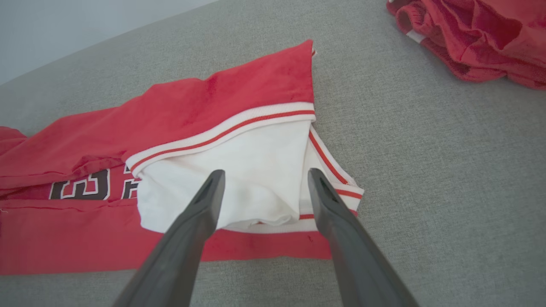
Checking: how far is the white inner fabric at column 251, row 170 from my camera right now? I need it in m.
Answer: 0.159
Let me know the depth of the point at column 300, row 68. I need it in m.
Answer: 0.167
Straight-line distance, the point at column 504, row 209 to the point at column 246, row 173? I need it in m.
Answer: 0.187
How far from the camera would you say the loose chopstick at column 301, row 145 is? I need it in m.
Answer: can't see any loose chopstick
